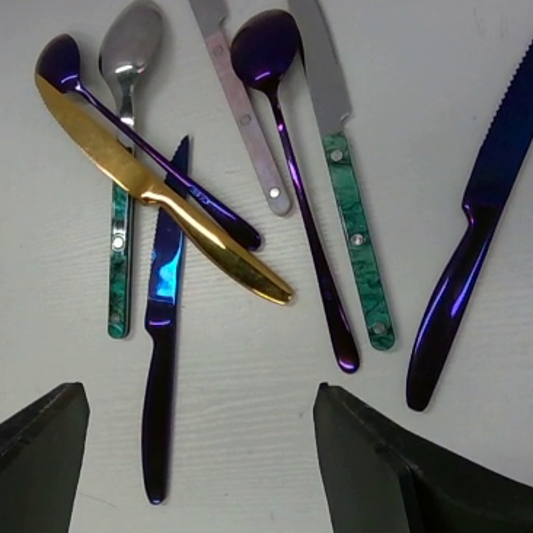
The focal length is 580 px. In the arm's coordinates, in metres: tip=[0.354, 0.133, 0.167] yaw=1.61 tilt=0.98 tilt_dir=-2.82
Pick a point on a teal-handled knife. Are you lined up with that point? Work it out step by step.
Teal-handled knife: at (324, 70)
Where the gripper would land, going straight down: (324, 375)
Offset right in the picture: about 0.005 m
Offset up in the picture: about 0.162 m
Picture right, in the arm's axes = (cos(yaw), sin(yaw)) = (cos(1.61), sin(1.61)) = (-0.039, 0.999)
Picture up, in the arm's axes = (-sin(yaw), cos(yaw)) = (-0.999, -0.039)
Move = offset right * picture right + offset up * picture up = 0.005 * (-0.039, 0.999) + 0.162 * (-0.999, -0.039) = (-0.162, -0.001) m
New position = tip + move = (0.354, 0.133) + (-0.162, -0.001) = (0.192, 0.132) m
Length of the move = sqrt((-0.162)^2 + (-0.001)^2) = 0.162 m
Lined up (within 0.02 m)? 0.162 >= 0.02, so no
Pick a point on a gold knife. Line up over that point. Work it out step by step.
Gold knife: at (236, 261)
Where the gripper would land, going straight down: (324, 375)
Offset right in the picture: about -0.045 m
Offset up in the picture: about 0.063 m
Picture right, in the arm's axes = (cos(yaw), sin(yaw)) = (cos(1.61), sin(1.61)) = (-0.039, 0.999)
Picture up, in the arm's axes = (-sin(yaw), cos(yaw)) = (-0.999, -0.039)
Move = offset right * picture right + offset up * picture up = -0.045 * (-0.039, 0.999) + 0.063 * (-0.999, -0.039) = (-0.061, -0.047) m
New position = tip + move = (0.354, 0.133) + (-0.061, -0.047) = (0.293, 0.086) m
Length of the move = sqrt((-0.061)^2 + (-0.047)^2) = 0.077 m
Lined up before moving (within 0.02 m)? 0.077 >= 0.02, so no
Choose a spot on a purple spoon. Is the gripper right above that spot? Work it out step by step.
Purple spoon: at (265, 45)
Where the gripper would land, going straight down: (324, 375)
Offset right in the picture: about -0.023 m
Offset up in the picture: about 0.177 m
Picture right, in the arm's axes = (cos(yaw), sin(yaw)) = (cos(1.61), sin(1.61)) = (-0.039, 0.999)
Picture up, in the arm's axes = (-sin(yaw), cos(yaw)) = (-0.999, -0.039)
Move = offset right * picture right + offset up * picture up = -0.023 * (-0.039, 0.999) + 0.177 * (-0.999, -0.039) = (-0.176, -0.030) m
New position = tip + move = (0.354, 0.133) + (-0.176, -0.030) = (0.178, 0.103) m
Length of the move = sqrt((-0.176)^2 + (-0.030)^2) = 0.179 m
Lined up (within 0.02 m)? 0.179 >= 0.02, so no
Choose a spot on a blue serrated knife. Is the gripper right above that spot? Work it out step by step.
Blue serrated knife: at (508, 140)
Where the gripper would land, going straight down: (324, 375)
Offset right in the picture: about 0.091 m
Offset up in the picture: about 0.111 m
Picture right, in the arm's axes = (cos(yaw), sin(yaw)) = (cos(1.61), sin(1.61)) = (-0.039, 0.999)
Picture up, in the arm's axes = (-sin(yaw), cos(yaw)) = (-0.999, -0.039)
Move = offset right * picture right + offset up * picture up = 0.091 * (-0.039, 0.999) + 0.111 * (-0.999, -0.039) = (-0.114, 0.087) m
New position = tip + move = (0.354, 0.133) + (-0.114, 0.087) = (0.240, 0.220) m
Length of the move = sqrt((-0.114)^2 + 0.087^2) = 0.143 m
Lined up (within 0.02 m)? 0.143 >= 0.02, so no
